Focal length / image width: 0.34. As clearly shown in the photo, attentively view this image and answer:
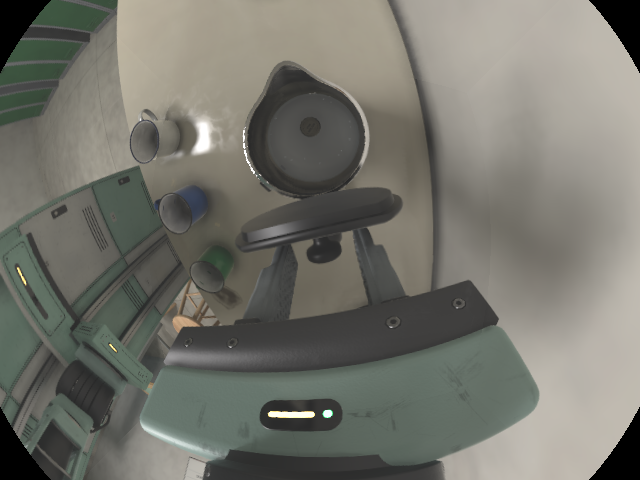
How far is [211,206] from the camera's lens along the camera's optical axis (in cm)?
43.6

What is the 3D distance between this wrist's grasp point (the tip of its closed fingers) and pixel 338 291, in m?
0.406

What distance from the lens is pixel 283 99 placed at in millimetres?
254

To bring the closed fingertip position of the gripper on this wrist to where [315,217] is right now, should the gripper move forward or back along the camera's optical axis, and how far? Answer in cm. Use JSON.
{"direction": "back", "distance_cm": 4.0}

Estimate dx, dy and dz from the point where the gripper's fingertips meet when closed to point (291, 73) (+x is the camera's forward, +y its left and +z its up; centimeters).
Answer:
(1.2, 3.0, 16.4)

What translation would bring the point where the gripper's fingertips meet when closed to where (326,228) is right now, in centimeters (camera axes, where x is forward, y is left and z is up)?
(-4.3, 0.0, 1.1)

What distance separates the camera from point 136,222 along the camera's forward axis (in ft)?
1.961

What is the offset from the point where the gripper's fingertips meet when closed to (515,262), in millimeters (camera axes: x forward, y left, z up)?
(46, -249, -24)

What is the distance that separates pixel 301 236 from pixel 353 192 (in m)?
0.071

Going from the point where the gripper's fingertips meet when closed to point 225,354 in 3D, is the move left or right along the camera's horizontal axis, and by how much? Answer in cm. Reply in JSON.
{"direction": "left", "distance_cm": 3.2}

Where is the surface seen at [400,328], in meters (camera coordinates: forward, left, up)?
(0.053, -0.022, -0.024)

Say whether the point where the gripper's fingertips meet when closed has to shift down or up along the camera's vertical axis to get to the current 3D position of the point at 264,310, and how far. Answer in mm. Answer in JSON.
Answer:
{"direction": "down", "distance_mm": 27}

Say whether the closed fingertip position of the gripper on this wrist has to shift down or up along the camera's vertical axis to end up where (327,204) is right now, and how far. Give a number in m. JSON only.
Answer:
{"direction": "up", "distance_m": 0.028}

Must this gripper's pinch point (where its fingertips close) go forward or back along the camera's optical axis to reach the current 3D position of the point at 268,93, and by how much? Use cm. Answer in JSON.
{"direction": "forward", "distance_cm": 1.9}

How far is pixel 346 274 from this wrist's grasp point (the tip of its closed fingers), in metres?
0.372

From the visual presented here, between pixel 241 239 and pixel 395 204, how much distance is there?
9.6 cm

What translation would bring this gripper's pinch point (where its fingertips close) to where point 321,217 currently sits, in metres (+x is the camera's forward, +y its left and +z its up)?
(-0.040, 0.002, 0.017)

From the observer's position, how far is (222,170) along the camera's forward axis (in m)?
0.400

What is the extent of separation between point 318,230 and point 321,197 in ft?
0.242

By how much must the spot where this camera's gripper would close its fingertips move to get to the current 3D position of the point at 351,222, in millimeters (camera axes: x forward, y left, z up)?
(-45, -13, 14)
